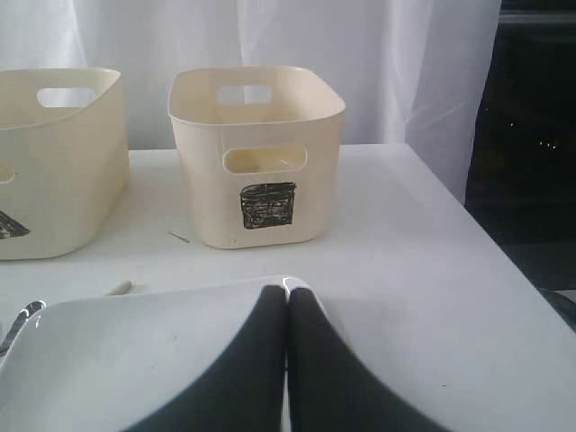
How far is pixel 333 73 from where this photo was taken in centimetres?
73.1

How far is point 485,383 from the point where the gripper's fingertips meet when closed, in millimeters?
269

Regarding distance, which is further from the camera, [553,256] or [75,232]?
[553,256]

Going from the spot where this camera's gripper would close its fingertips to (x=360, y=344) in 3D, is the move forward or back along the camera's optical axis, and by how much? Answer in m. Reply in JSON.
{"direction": "forward", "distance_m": 0.236}

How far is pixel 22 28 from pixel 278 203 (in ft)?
1.701

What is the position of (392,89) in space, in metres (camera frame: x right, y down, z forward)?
(0.179, -0.181, 0.752)

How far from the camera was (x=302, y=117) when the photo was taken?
598 millimetres

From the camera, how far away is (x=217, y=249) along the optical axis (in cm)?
47.5

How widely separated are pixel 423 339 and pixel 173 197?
36.1 cm

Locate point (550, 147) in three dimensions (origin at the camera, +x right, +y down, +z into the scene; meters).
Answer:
(0.747, -0.140, 1.269)

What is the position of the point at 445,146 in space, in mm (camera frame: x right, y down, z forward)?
(283, -90, 797)

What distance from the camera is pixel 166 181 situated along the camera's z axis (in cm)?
62.5

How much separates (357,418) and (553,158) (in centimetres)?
144.7

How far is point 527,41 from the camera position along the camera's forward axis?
1.150m

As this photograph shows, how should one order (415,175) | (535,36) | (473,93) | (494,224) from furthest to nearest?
1. (494,224)
2. (535,36)
3. (473,93)
4. (415,175)

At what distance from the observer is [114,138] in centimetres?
53.1

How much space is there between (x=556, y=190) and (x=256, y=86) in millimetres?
1096

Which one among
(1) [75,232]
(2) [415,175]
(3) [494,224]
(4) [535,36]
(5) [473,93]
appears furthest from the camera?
(3) [494,224]

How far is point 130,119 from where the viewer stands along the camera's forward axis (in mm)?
740

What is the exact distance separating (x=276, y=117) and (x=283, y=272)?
273mm

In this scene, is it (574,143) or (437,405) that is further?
(574,143)

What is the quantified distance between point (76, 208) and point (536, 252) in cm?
143.1

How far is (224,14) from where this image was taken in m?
0.676

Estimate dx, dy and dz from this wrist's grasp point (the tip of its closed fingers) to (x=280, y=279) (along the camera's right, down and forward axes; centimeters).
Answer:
(-0.5, 4.5, 29.0)

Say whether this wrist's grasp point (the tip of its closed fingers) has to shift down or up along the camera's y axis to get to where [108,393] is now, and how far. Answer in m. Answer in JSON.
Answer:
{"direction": "down", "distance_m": 0.106}

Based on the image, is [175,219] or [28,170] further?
[175,219]

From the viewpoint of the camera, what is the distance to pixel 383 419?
2.45 inches
